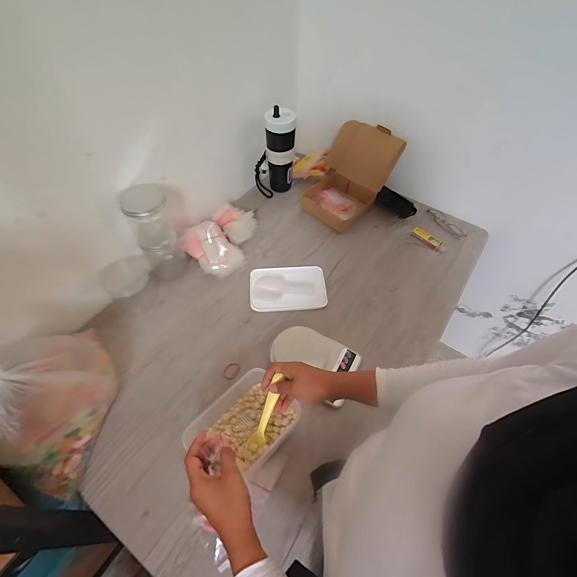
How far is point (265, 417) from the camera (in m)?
0.56
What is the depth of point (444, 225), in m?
0.98
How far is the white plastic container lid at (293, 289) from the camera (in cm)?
83.1
